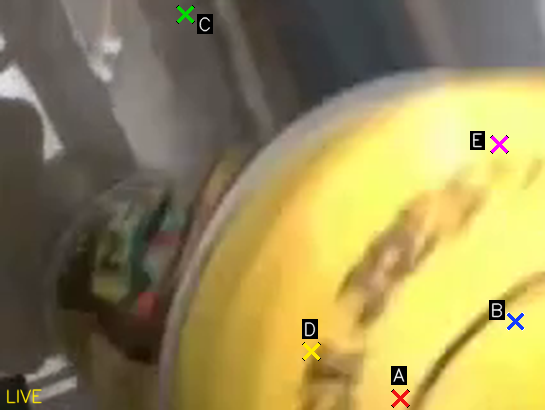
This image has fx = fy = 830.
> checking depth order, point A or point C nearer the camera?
Point A
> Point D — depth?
Approx. 2.3 inches
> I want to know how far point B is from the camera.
Approx. 2.5 inches
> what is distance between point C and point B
Approx. 4.7 inches
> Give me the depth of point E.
Approx. 2.5 inches
